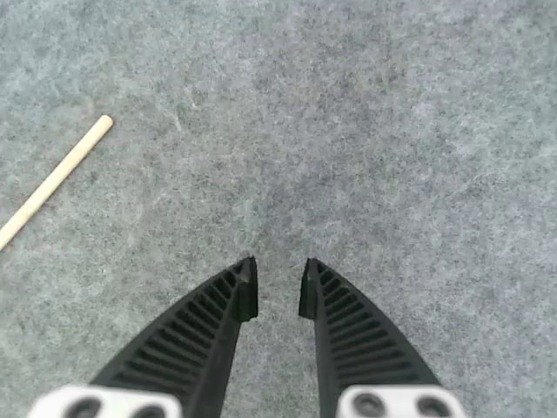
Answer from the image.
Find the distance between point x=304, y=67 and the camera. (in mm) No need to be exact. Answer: 175 millimetres.
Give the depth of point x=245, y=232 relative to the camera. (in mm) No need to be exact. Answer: 165 millimetres.
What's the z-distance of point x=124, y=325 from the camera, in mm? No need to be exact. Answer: 162 millimetres.
